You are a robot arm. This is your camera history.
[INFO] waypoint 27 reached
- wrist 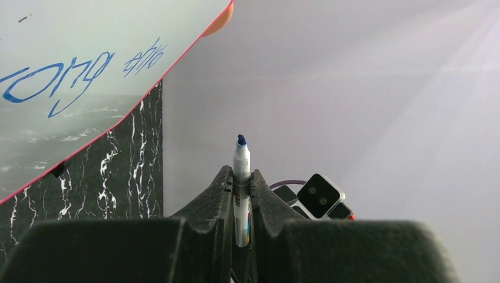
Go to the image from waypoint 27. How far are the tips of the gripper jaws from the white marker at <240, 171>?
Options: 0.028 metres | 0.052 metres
0.028 metres
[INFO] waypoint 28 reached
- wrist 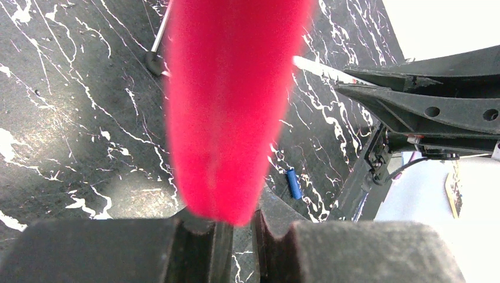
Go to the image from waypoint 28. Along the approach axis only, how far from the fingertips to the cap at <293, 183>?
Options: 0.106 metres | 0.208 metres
0.106 metres
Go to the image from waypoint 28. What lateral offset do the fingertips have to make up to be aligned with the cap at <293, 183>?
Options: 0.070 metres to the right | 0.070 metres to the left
0.070 metres to the right
